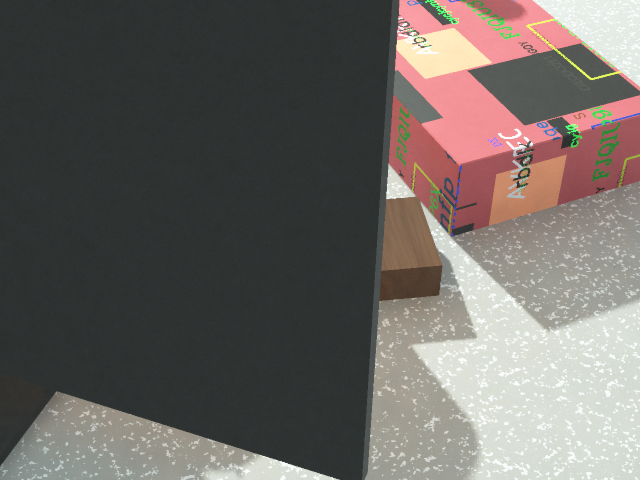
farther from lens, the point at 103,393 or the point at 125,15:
point at 103,393
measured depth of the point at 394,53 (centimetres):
34.9
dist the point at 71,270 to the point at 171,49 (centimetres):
12.8
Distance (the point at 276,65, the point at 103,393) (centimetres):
21.0
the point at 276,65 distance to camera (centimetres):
36.1
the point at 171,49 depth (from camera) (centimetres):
37.2
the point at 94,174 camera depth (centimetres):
42.1
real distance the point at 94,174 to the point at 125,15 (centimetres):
7.4
